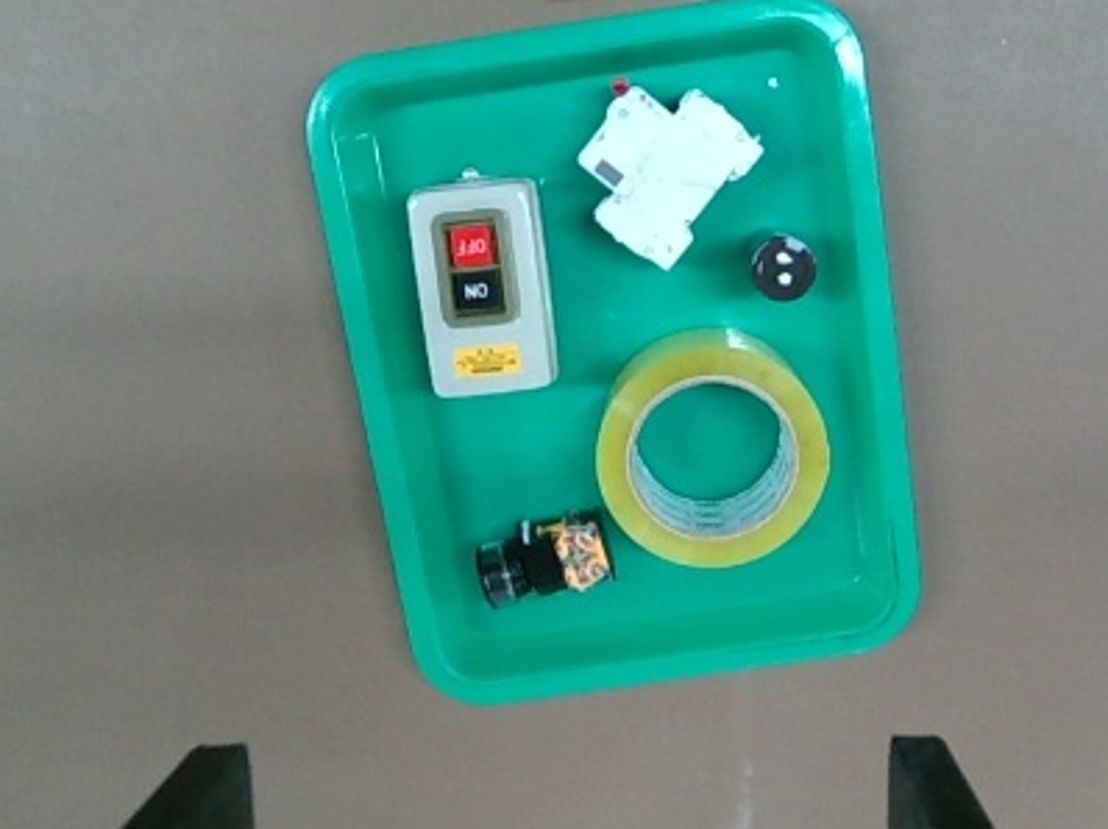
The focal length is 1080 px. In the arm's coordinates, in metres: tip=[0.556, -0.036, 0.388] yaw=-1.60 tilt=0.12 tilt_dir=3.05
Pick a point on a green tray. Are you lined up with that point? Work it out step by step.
Green tray: at (360, 371)
Where the gripper would land: (628, 313)
Offset right in the image ≈ -0.130 m
Offset up in the image ≈ -0.020 m
Image right, in the arm's axes = (cos(yaw), sin(yaw)) = (cos(-1.60), sin(-1.60)) = (-0.029, -1.000)
Image up, in the arm's axes = (-sin(yaw), cos(yaw)) = (1.000, -0.029)
Move = offset right × image right + offset up × image up = -0.130 × (-0.029, -1.000) + (-0.020) × (1.000, -0.029) = (-0.016, 0.131) m
New position = tip + move = (0.556, -0.036) + (-0.016, 0.131) = (0.540, 0.095) m
Distance to move = √((-0.016)² + 0.131²) = 0.132 m
Lined up (within 0.02 m)? 0.132 ≥ 0.02, so no
